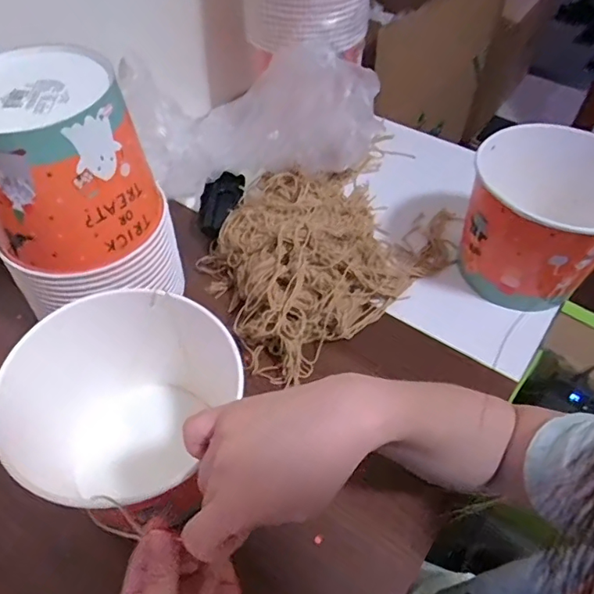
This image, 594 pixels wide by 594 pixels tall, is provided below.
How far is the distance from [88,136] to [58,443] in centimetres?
26.1

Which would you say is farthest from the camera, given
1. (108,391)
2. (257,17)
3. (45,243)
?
(257,17)

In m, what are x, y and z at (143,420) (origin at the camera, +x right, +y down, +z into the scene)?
(-0.144, 0.115, 0.460)

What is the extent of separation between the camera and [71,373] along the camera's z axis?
44.9 centimetres

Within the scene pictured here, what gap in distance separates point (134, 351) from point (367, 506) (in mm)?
253

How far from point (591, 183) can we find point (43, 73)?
556 mm

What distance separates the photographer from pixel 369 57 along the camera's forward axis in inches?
45.95

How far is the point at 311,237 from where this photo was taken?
0.539 m

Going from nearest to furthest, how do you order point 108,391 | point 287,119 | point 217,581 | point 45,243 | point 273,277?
point 217,581
point 45,243
point 108,391
point 273,277
point 287,119

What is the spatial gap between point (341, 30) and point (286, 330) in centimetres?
43.3

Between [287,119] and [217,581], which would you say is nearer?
[217,581]

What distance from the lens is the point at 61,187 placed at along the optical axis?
0.382m

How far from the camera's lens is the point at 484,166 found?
0.553 meters

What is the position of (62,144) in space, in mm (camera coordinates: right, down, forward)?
(-172, -111, 362)

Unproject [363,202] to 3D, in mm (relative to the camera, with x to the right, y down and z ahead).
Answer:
(87, -126, 681)

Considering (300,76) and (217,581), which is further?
(300,76)

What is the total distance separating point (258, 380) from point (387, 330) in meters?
0.151

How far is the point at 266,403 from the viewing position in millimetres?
279

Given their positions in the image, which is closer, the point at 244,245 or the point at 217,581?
the point at 217,581

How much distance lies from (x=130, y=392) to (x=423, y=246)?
394mm

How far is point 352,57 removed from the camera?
0.701 m

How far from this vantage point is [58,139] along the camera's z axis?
358mm

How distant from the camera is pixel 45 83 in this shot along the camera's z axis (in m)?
0.402
